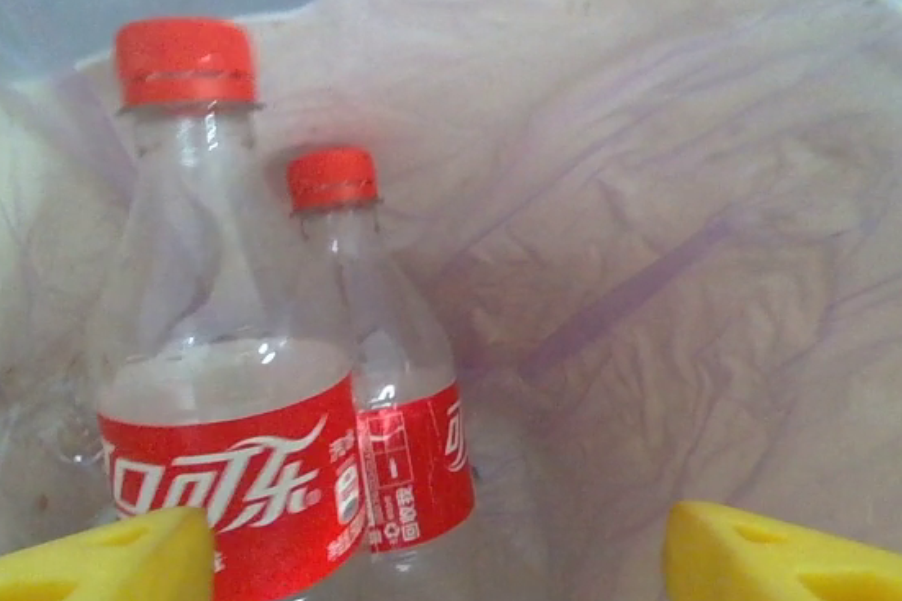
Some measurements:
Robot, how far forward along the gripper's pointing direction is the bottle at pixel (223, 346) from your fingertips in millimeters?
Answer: 60
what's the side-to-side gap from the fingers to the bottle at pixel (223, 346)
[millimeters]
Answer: 49 to the left
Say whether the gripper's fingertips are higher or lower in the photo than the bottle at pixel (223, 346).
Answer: lower
